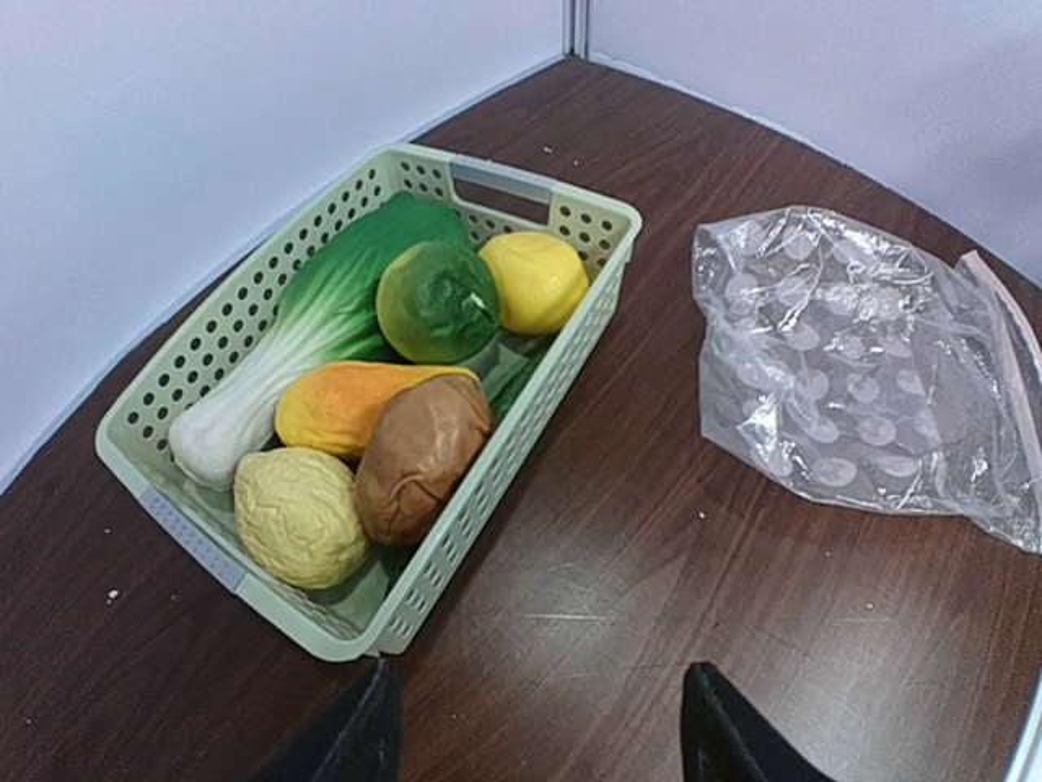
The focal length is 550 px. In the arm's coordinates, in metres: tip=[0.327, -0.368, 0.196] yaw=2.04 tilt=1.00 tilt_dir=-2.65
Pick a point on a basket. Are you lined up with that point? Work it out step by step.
Basket: at (175, 504)
Where the gripper would land, going straight down: (550, 713)
Error right in the picture ≈ -0.183 m
Error up in the picture ≈ 0.077 m
Picture right, in the arm's axes = (cos(yaw), sin(yaw)) = (cos(2.04), sin(2.04)) = (-0.452, 0.892)
Picture up, in the arm's axes = (-sin(yaw), cos(yaw)) = (-0.892, -0.452)
Move = error right * picture right + error up * picture up = -0.183 * (-0.452, 0.892) + 0.077 * (-0.892, -0.452) = (0.014, -0.198) m
Target = tip + move = (0.327, -0.368) + (0.014, -0.198) = (0.341, -0.566) m
Distance to move = sqrt(0.014^2 + (-0.198)^2) = 0.198 m
Lined up (within 0.02 m)? 0.198 >= 0.02, so no
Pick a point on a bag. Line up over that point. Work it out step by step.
Bag: at (870, 370)
Where the gripper would land, going straight down: (550, 713)
Error right in the picture ≈ 0.215 m
Error up in the picture ≈ 0.192 m
Picture right, in the arm's axes = (cos(yaw), sin(yaw)) = (cos(2.04), sin(2.04)) = (-0.452, 0.892)
Picture up, in the arm's axes = (-sin(yaw), cos(yaw)) = (-0.892, -0.452)
Move = error right * picture right + error up * picture up = 0.215 * (-0.452, 0.892) + 0.192 * (-0.892, -0.452) = (-0.268, 0.105) m
Target = tip + move = (0.327, -0.368) + (-0.268, 0.105) = (0.059, -0.263) m
Distance to move = sqrt((-0.268)^2 + 0.105^2) = 0.288 m
Lined up before the move (within 0.02 m)? 0.288 >= 0.02, so no
